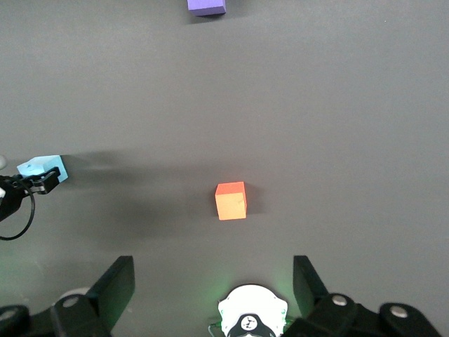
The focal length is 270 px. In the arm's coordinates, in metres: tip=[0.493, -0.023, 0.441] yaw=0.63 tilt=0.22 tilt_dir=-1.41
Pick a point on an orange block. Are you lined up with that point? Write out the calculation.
Orange block: at (229, 193)
Spot straight below the gripper: (240, 132)
Offset right in the image ≈ -0.020 m
Offset up in the image ≈ -0.123 m
Image right, in the arm's axes = (cos(yaw), sin(yaw)) = (cos(0.63), sin(0.63)) = (0.808, 0.589)
Image up, in the arm's axes = (-sin(yaw), cos(yaw)) = (-0.589, 0.808)
Move = offset right × image right + offset up × image up = -0.020 × (0.808, 0.589) + (-0.123) × (-0.589, 0.808) = (0.056, -0.111) m
Goal = tip + move = (0.493, -0.023) + (0.056, -0.111) = (0.549, -0.134) m
Distance to move = √(0.056² + (-0.111)²) = 0.124 m
Lined up (within 0.02 m)? 0.124 ≥ 0.02, so no
